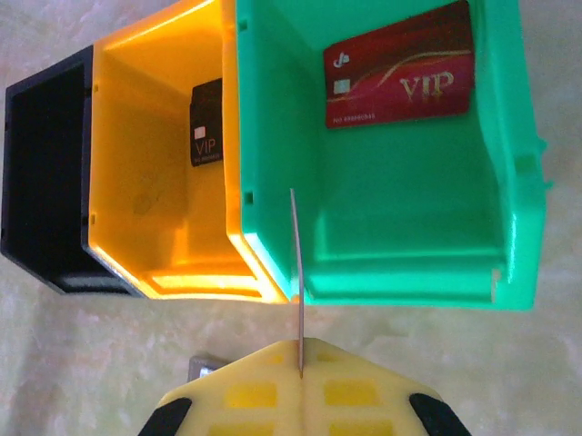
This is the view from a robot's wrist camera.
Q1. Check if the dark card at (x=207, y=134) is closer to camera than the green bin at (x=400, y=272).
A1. No.

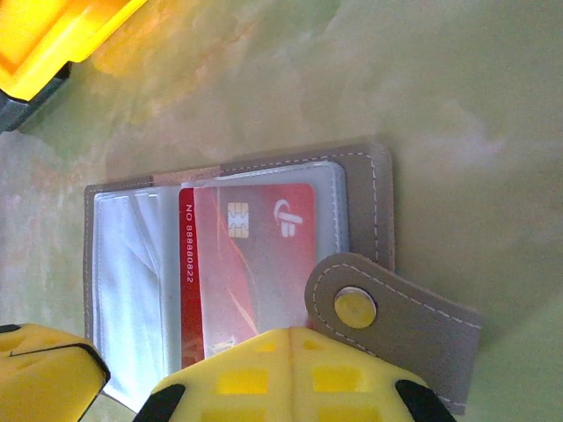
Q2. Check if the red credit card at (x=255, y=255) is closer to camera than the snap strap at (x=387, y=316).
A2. No.

